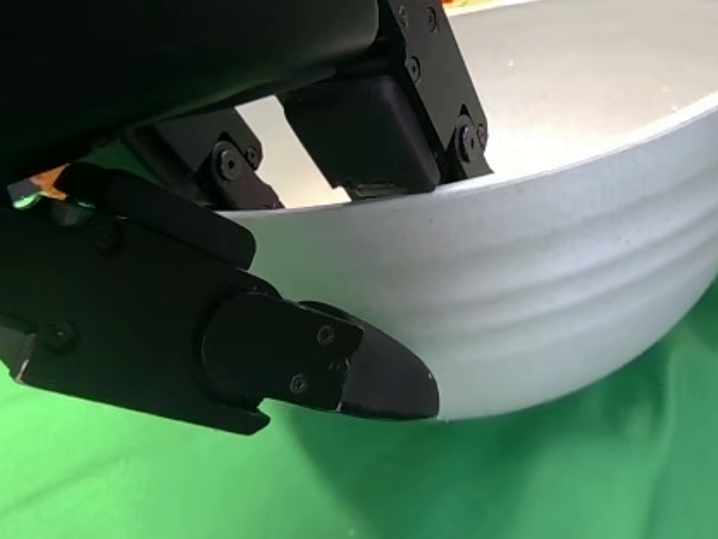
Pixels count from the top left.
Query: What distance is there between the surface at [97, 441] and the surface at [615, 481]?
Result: 17.7 cm.
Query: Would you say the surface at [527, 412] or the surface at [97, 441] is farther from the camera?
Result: The surface at [97, 441].
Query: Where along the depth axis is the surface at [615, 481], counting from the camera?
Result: 17.7 cm.
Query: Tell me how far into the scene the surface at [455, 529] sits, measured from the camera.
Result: 17.6 cm.
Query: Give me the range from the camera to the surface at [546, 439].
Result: 19.3 cm.
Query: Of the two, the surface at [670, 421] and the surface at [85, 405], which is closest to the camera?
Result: The surface at [670, 421].
